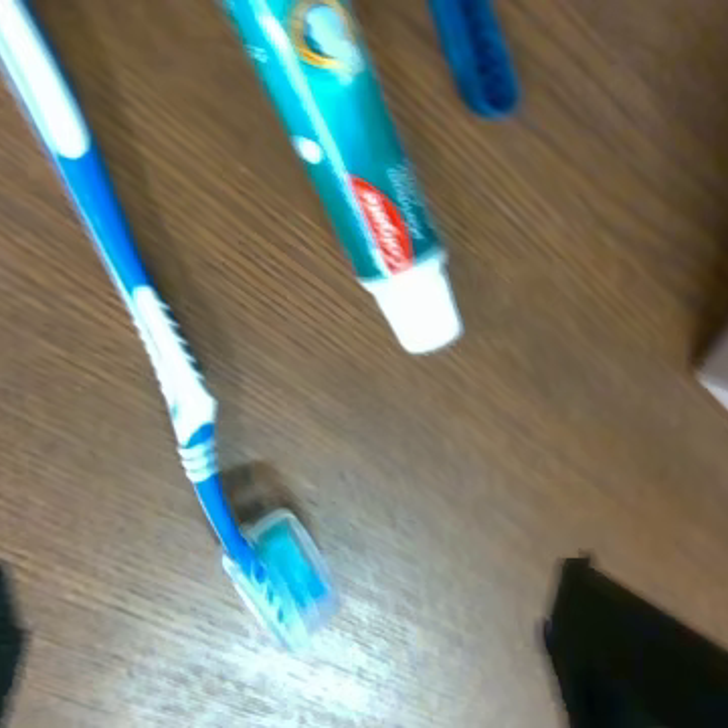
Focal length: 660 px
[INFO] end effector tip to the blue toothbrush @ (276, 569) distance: 92 millimeters
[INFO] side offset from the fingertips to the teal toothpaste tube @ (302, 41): right by 3 millimeters
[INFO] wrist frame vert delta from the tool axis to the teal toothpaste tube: up by 73 millimeters
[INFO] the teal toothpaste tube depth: 138 millimeters
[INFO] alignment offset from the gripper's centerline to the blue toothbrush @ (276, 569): left by 3 millimeters, down by 60 millimeters
